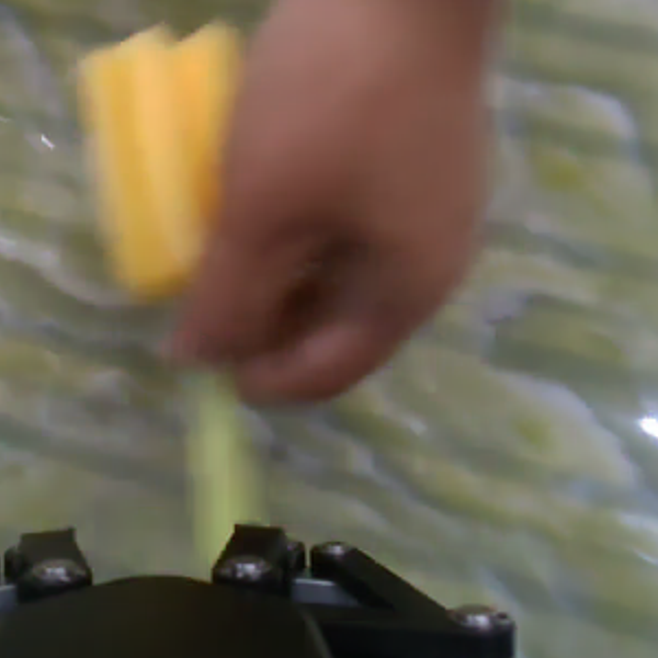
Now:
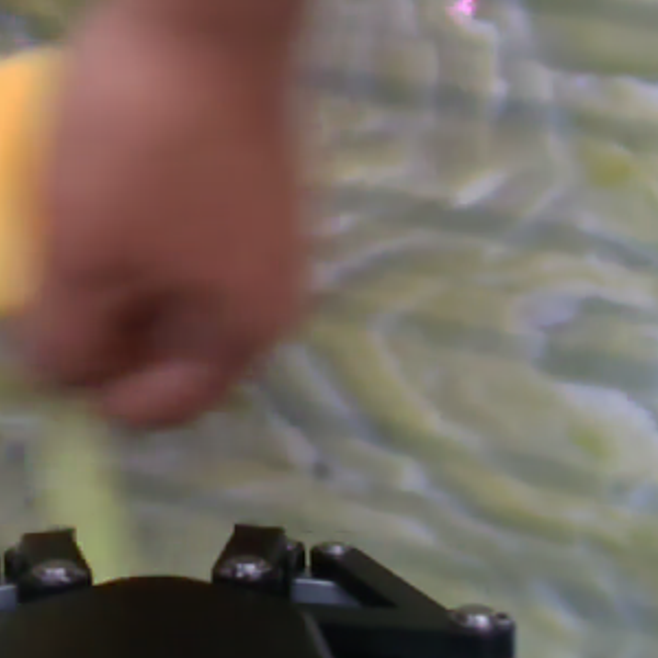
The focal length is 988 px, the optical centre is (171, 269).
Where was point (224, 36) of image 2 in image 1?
moved
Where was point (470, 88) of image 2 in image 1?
hidden
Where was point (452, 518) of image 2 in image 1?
[401, 501]
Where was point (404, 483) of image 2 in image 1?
[355, 467]
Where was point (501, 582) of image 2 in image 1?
[446, 567]
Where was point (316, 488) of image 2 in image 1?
[272, 470]
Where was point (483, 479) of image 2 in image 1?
[431, 464]
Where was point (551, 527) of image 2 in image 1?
[494, 512]
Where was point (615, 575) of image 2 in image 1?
[553, 561]
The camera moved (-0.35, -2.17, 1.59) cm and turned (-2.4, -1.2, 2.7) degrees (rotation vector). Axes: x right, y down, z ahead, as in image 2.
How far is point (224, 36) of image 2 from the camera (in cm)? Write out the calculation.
Match in image 1: it moved, so can't triangulate
Depth by eye ≈ 21.0 cm
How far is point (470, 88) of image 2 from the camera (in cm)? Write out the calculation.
Match in image 1: hidden, so can't triangulate
Depth by eye ≈ 34.4 cm
